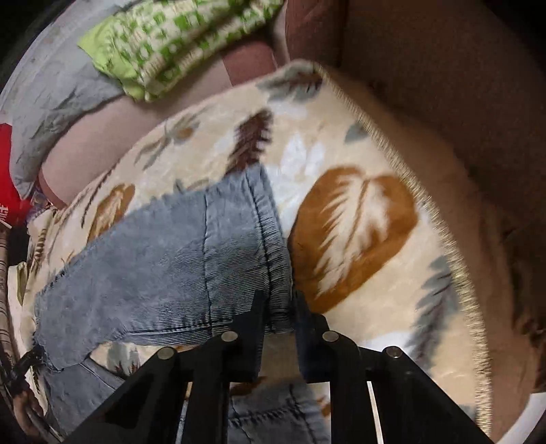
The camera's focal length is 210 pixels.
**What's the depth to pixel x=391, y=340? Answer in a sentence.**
Pixel x=391, y=340 sits about 5.0 inches away.

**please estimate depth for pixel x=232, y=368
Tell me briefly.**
Depth: 2.6 inches.

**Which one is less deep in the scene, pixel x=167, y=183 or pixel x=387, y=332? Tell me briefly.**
Going with pixel x=387, y=332.

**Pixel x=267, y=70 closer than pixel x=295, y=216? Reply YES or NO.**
NO

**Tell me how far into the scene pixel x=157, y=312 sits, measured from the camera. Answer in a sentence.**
Its depth is about 5.7 inches.

